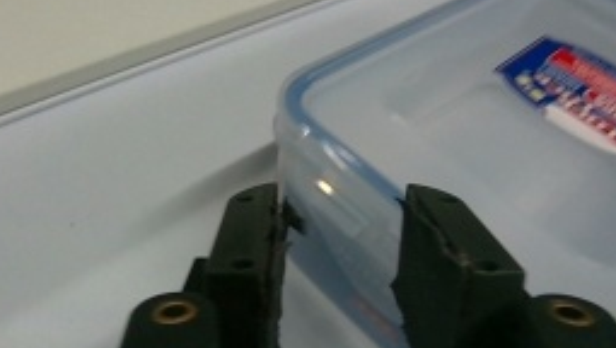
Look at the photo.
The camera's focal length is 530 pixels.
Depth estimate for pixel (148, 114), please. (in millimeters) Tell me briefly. Close to 237 mm.
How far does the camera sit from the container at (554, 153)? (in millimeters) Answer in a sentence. That's 161 mm.
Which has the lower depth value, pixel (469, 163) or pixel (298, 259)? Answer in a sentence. Pixel (469, 163) is the nearer one.
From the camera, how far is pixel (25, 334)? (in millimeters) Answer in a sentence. I'd say 160 mm.
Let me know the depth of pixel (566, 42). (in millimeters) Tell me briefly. About 206 mm from the camera.
